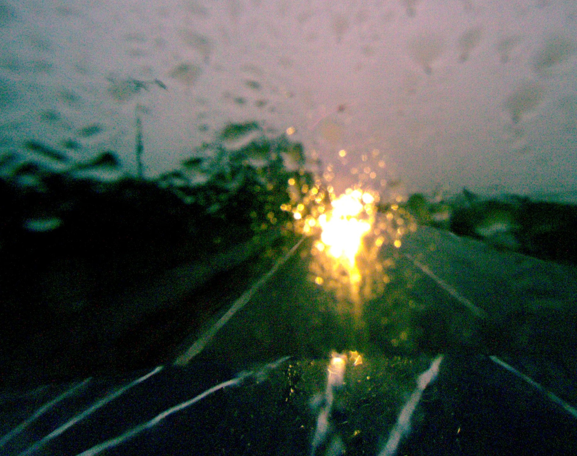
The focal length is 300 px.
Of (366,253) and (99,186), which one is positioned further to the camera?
(99,186)

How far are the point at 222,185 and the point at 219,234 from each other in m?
15.3

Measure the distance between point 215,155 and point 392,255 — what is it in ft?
86.0

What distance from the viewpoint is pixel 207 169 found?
3124cm

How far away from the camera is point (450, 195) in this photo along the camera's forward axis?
7.27 feet

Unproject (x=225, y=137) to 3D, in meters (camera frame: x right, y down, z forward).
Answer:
(-6.28, -9.31, 31.63)

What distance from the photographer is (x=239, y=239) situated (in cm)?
1636

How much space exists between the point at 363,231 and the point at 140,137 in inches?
998

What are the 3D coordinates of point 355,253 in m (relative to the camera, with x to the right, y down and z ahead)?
(2.13, 0.83, 9.41)

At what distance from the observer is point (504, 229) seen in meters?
24.2

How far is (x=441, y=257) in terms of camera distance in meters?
8.52

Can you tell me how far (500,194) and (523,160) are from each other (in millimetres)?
336

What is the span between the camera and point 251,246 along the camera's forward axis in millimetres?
14430

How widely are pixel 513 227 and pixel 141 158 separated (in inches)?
1410

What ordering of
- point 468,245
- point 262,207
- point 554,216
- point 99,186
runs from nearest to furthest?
point 468,245
point 99,186
point 262,207
point 554,216

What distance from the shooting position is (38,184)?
465 inches

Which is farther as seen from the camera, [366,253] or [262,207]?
[262,207]

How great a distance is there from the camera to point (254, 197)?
31066 mm

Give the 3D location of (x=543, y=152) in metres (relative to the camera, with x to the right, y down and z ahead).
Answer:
(1.67, -0.49, 1.70)

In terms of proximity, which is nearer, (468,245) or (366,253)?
(366,253)

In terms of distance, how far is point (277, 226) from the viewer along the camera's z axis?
2422cm

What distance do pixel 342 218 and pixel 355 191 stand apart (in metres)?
23.8

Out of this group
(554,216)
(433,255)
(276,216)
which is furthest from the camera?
(554,216)
